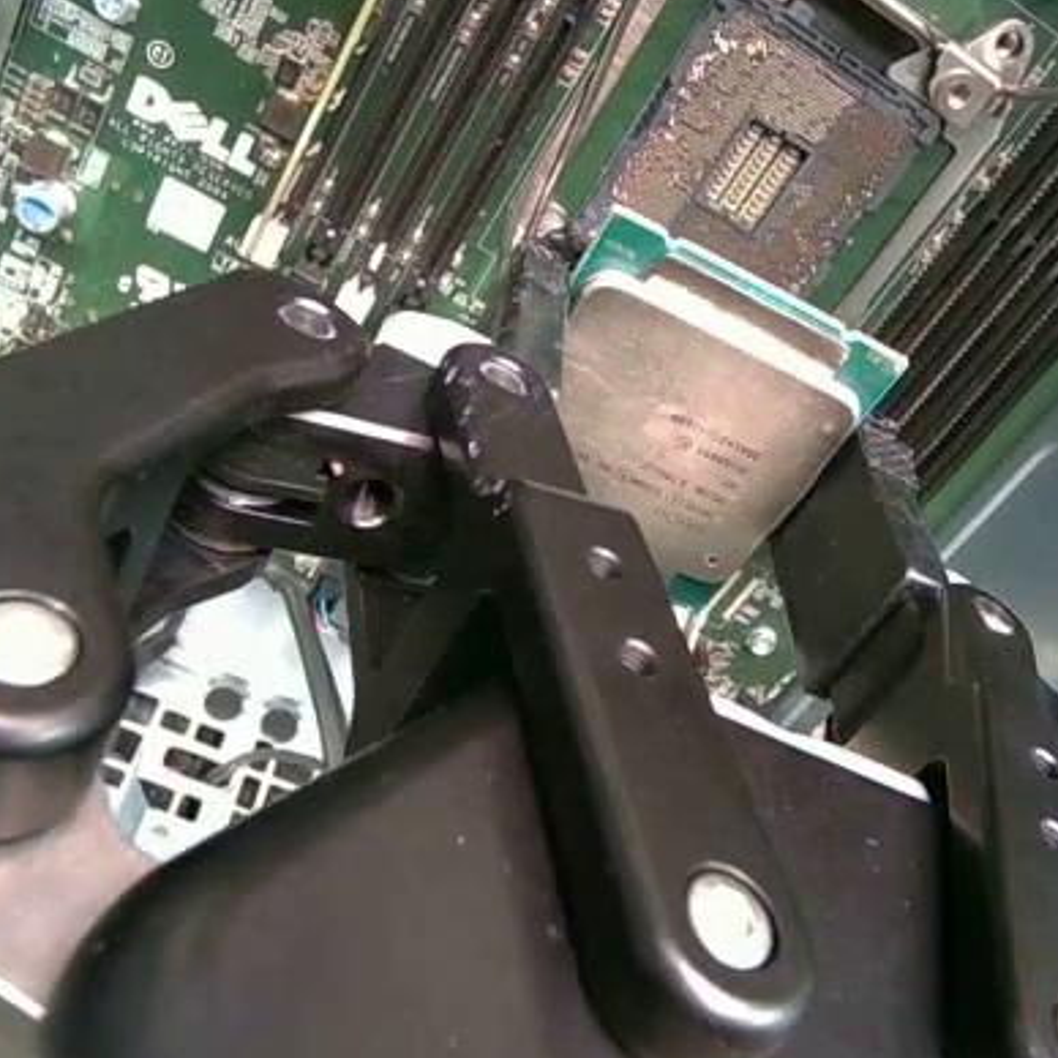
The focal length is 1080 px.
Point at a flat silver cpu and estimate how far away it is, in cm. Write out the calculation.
Location: (704, 445)
Edge pixels: (567, 292), (812, 487)
Size in pixels = √((812 − 567)² + (487 − 292)²) = 313 px
Actual size ≈ 4.3 cm
Distance from the camera = focal length × actual size / size in pixels = 1080 × 4.3 / 313 = 14.8 cm
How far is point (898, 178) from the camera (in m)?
0.22
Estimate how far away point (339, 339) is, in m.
0.10
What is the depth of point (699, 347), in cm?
13.9
